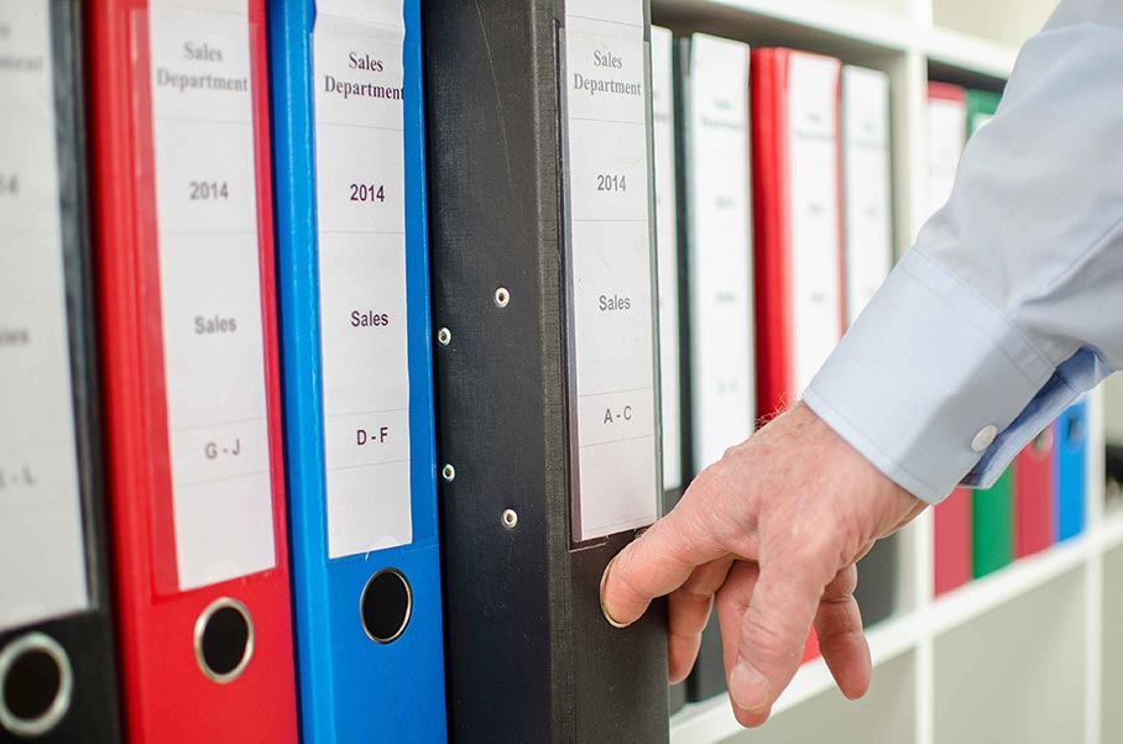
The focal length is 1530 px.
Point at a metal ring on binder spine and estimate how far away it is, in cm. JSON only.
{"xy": [398, 616], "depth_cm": 63.8}
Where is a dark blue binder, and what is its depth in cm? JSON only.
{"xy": [1071, 470], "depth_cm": 107.2}
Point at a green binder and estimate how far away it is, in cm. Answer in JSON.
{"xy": [993, 524], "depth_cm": 99.7}
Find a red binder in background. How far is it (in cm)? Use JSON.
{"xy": [794, 223], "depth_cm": 81.6}
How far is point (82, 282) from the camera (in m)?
0.556
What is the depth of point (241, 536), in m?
0.593
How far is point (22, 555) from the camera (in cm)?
54.5
